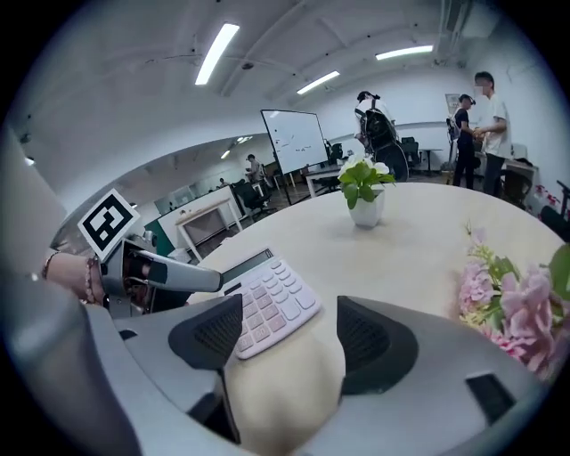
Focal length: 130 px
The image puts the spot at [372, 128] at a depth of 1.11m.
Seen from the camera, the spot at [341, 139] lies at a depth of 4.17m.
The camera is separated from the spot at [291, 113] by 1.73m.
The distance separating the spot at [291, 113] and the spot at [209, 214] is roughly 2.73m.
Depth comparison of the spot at [327, 348] and the spot at [207, 231]: the farther is the spot at [207, 231].
The distance from the camera to the spot at [209, 214] comes out to 2.98m.
Measured from the camera, the spot at [381, 167] is 0.22m away.
Taking depth into account, the spot at [207, 231] and the spot at [381, 167] are 3.51m apart.
